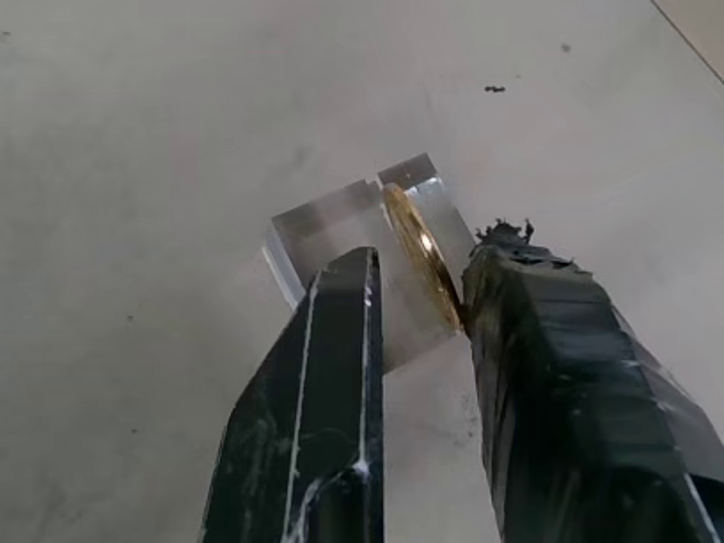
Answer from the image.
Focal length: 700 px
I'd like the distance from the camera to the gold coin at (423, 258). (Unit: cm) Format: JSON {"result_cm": 11.0}
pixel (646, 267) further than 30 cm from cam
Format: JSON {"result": false}
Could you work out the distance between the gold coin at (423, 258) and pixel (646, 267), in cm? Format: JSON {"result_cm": 5.7}
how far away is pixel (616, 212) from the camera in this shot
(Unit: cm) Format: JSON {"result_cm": 14.4}
